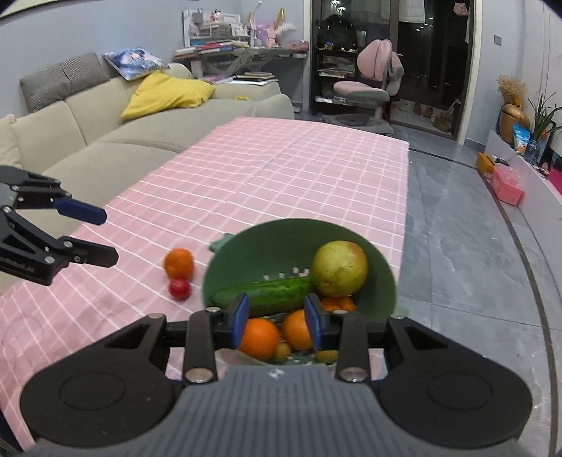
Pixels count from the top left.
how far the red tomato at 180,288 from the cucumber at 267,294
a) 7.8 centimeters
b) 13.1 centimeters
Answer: b) 13.1 centimeters
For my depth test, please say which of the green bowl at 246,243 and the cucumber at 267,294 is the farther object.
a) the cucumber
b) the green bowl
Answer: b) the green bowl
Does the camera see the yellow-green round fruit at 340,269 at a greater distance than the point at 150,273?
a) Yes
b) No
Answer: b) No
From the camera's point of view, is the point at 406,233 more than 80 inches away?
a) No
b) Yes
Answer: a) No
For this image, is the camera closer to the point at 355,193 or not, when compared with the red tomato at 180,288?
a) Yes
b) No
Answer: b) No
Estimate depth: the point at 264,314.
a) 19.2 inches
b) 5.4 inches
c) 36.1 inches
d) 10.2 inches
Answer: d) 10.2 inches
